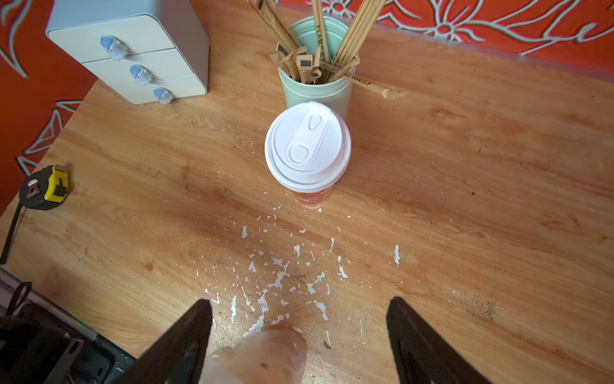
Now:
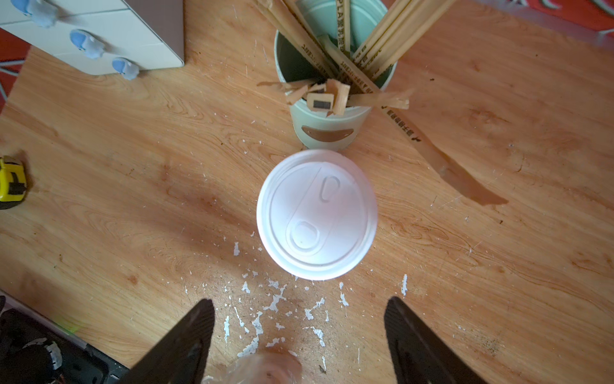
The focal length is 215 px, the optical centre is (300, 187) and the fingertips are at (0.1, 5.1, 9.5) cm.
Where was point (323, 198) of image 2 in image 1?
[310, 128]
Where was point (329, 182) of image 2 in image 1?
[314, 118]
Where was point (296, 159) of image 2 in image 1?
[291, 108]
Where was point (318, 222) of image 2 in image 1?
[309, 144]
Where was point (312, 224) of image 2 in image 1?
[304, 145]
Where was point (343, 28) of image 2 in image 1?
[322, 45]
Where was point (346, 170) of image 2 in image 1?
[327, 110]
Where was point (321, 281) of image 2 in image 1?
[321, 256]
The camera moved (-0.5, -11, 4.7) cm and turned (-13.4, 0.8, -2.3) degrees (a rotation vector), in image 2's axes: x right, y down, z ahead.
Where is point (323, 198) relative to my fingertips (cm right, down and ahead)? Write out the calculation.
In image 1: (310, 128)
Lens distortion: small
Without the rotation = (310, 128) rotated by (13.4, -0.8, 2.3) degrees = (311, 70)
Disparity in y = 70 - 198 = -128 px
Pixels from centre = 70 - 187 = -117 px
Depth = (focal length * move down - pixels from centre * move ahead) / disparity = (215 * (-11) - (-117) * 4.7) / (-128) = (-2365 - (-549.9)) / (-128) = -1815.1 / (-128) = 14.2 cm
Right of the camera = (x - centre x) * depth / focal length = (323 - 300) * 14.2 / 215 = 1.5 cm
Down from the camera = (y - centre y) * depth / focal length = (198 - 187) * 14.2 / 215 = 0.7 cm
Offset = (right, down, depth) - fingertips = (1.5, 0.7, 14.2) - (0.1, 5.1, 9.5) = (1.4, -4.4, 4.7) cm
Between the fingers? no
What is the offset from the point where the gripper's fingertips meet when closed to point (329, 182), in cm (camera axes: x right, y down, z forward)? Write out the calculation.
In image 1: (314, 118)
Lens distortion: small
Without the rotation = (314, 118) rotated by (13.4, -0.8, 2.3) degrees = (317, 58)
Disparity in y = 58 - 182 = -124 px
Pixels from centre = 58 - 187 = -129 px
Depth = (focal length * move down - pixels from centre * move ahead) / disparity = (215 * (-11) - (-129) * 4.7) / (-124) = (-2365 - (-606.3)) / (-124) = -1758.7 / (-124) = 14.2 cm
Right of the camera = (x - centre x) * depth / focal length = (329 - 300) * 14.2 / 215 = 1.9 cm
Down from the camera = (y - centre y) * depth / focal length = (182 - 187) * 14.2 / 215 = -0.3 cm
Offset = (right, down, depth) - fingertips = (1.9, -0.3, 14.2) - (0.1, 5.1, 9.5) = (1.8, -5.4, 4.7) cm
Between the fingers? no
